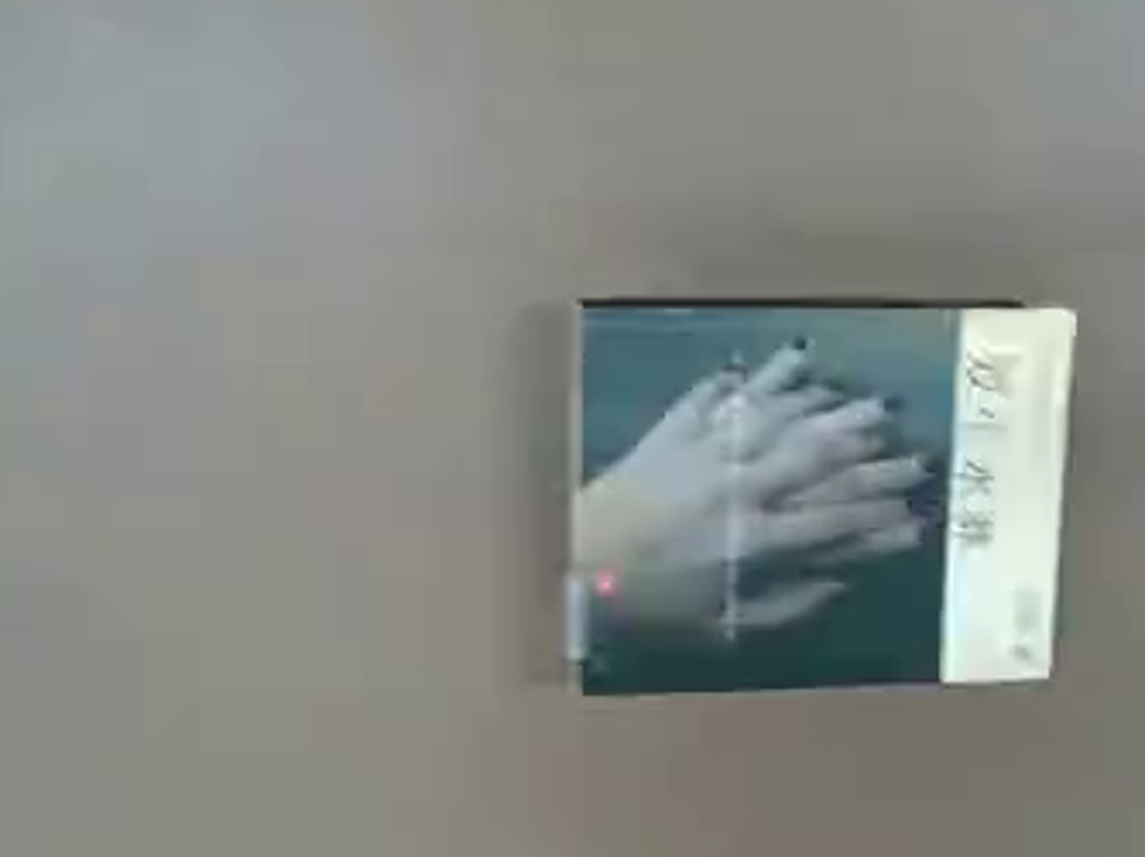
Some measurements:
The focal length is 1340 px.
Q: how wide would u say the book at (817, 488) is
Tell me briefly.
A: About 8.2 inches, judging by the image.
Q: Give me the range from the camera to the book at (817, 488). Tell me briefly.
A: It's roughly 21.9 inches from the lens.
